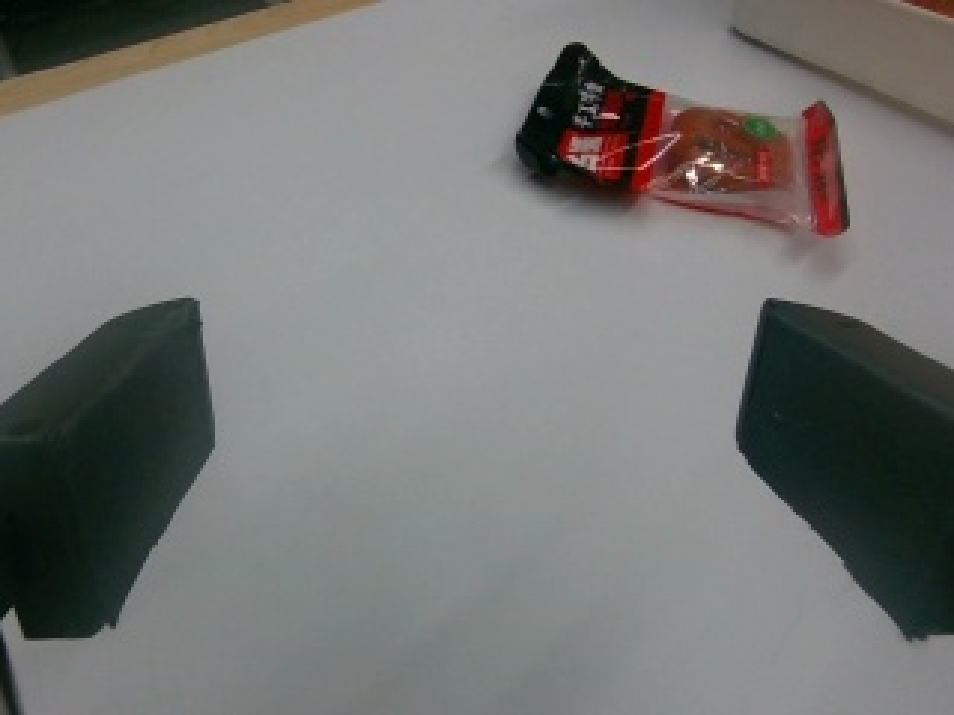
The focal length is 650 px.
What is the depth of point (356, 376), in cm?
23.7
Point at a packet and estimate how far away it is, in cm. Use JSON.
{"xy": [681, 138], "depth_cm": 31.4}
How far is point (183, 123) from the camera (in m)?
0.337
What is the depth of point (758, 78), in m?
0.397
